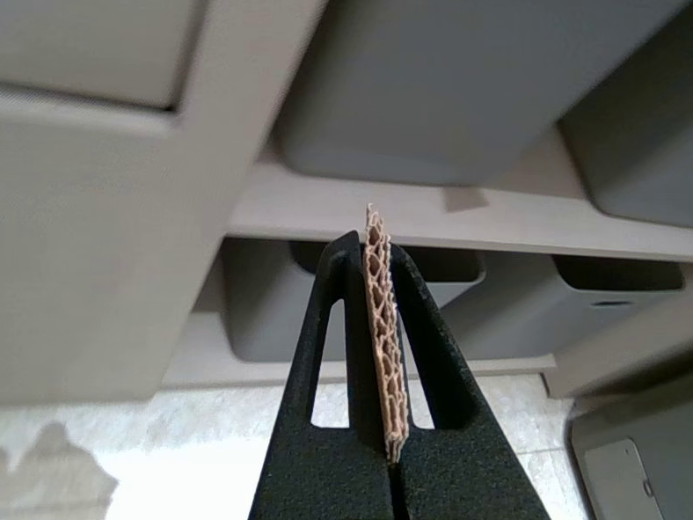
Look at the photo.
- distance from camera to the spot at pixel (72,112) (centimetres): 31.2
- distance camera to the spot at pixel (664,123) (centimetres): 58.4
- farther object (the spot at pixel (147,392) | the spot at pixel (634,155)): spot at pixel (147,392)
